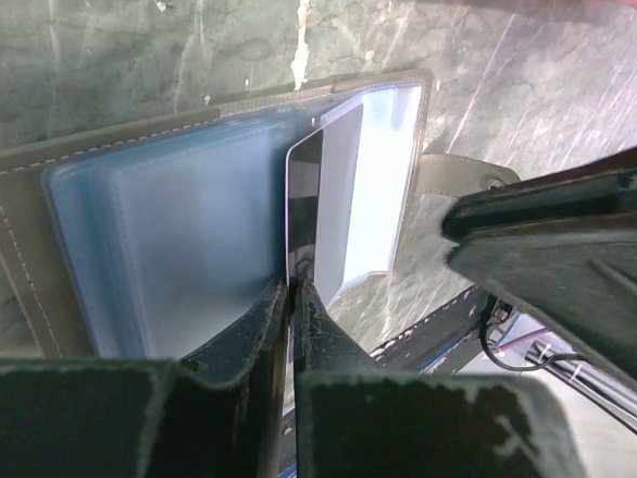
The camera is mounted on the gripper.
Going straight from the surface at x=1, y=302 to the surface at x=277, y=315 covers 6.7 cm.
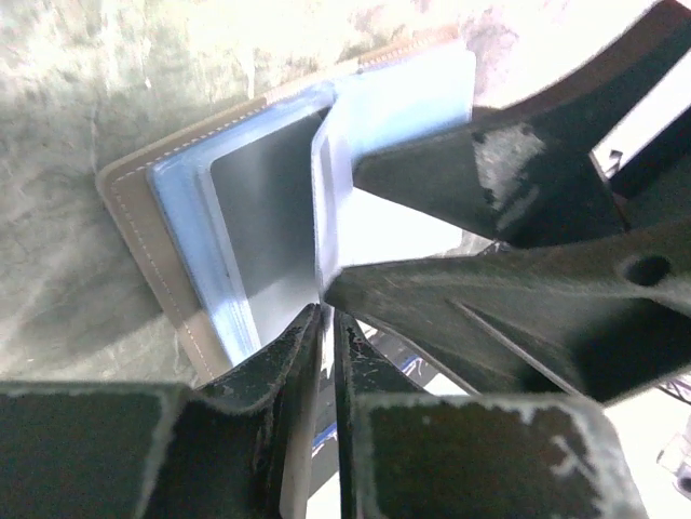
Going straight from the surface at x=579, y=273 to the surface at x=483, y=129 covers 7.8 cm.
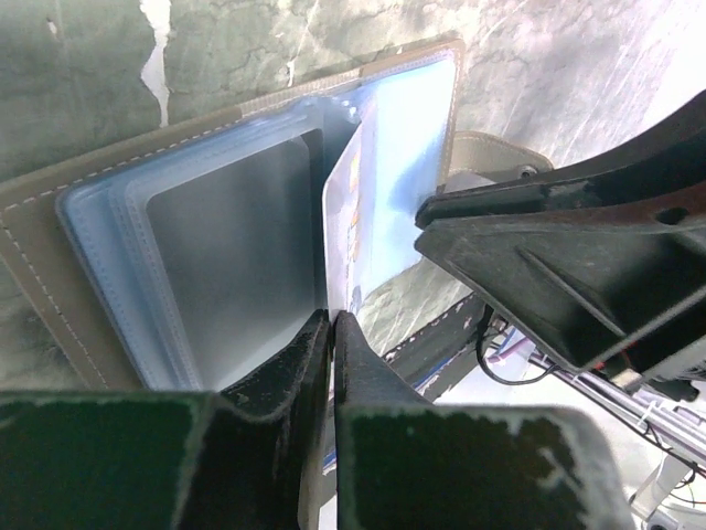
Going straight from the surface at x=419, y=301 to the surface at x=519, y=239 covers 11.4 cm.
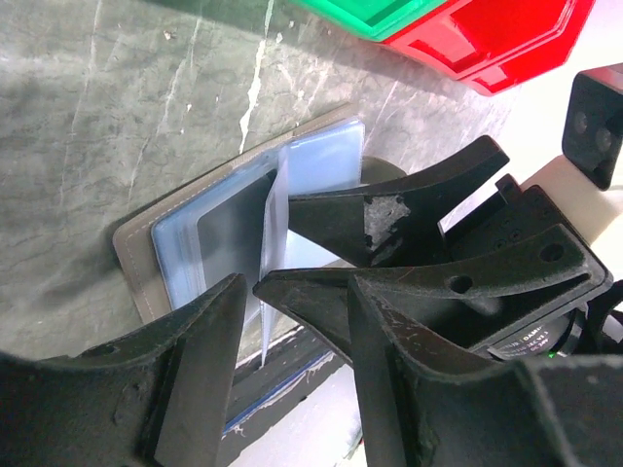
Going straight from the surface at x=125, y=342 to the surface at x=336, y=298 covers 9.1 cm.
